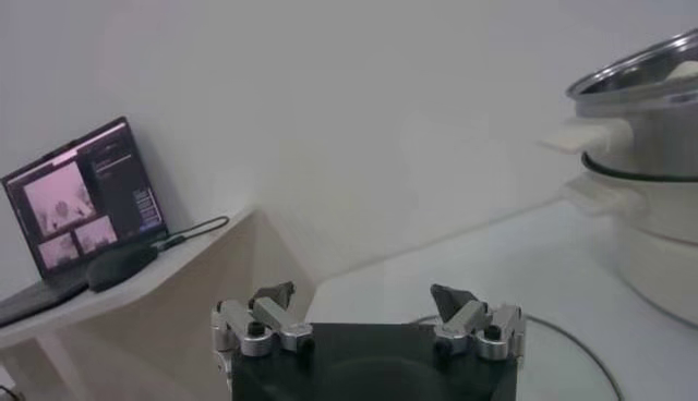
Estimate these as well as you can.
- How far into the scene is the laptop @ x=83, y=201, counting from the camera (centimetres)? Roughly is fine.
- around 75 centimetres
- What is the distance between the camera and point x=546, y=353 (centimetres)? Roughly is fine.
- around 35 centimetres
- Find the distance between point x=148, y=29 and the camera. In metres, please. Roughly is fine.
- around 0.67 metres
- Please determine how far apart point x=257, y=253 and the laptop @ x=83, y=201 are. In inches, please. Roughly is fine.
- around 15 inches
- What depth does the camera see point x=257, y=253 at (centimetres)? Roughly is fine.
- around 76 centimetres
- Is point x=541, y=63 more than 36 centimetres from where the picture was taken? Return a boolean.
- true
